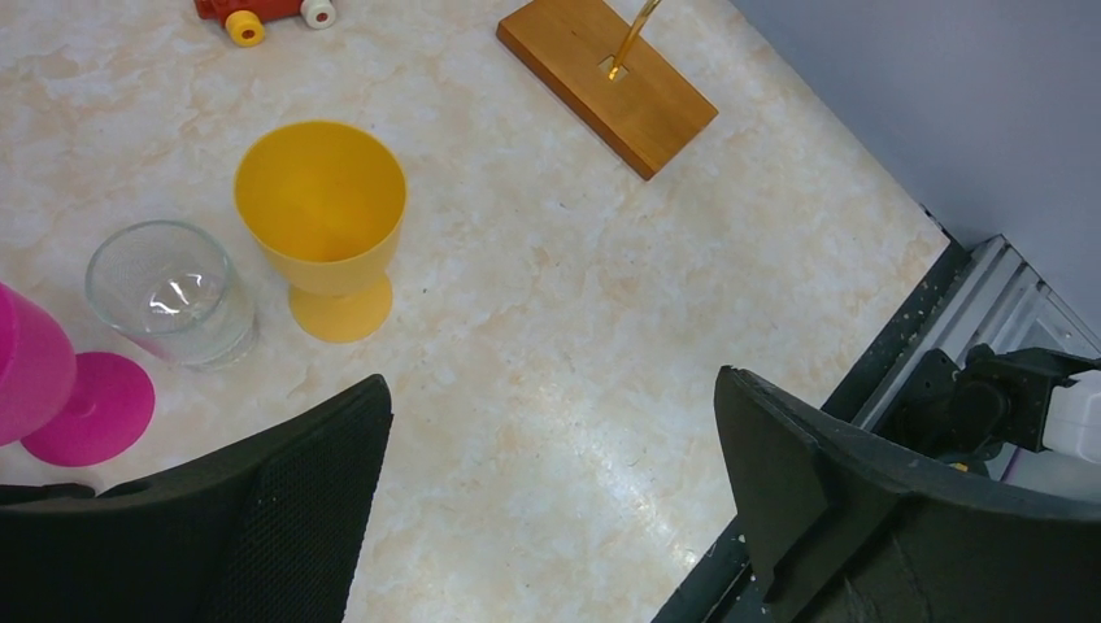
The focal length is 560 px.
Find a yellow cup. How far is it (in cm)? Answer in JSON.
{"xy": [318, 188], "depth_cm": 34.2}
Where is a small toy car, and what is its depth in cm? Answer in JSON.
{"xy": [242, 26], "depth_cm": 46.0}
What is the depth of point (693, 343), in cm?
51.4
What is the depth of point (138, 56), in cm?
44.8
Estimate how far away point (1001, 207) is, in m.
0.66
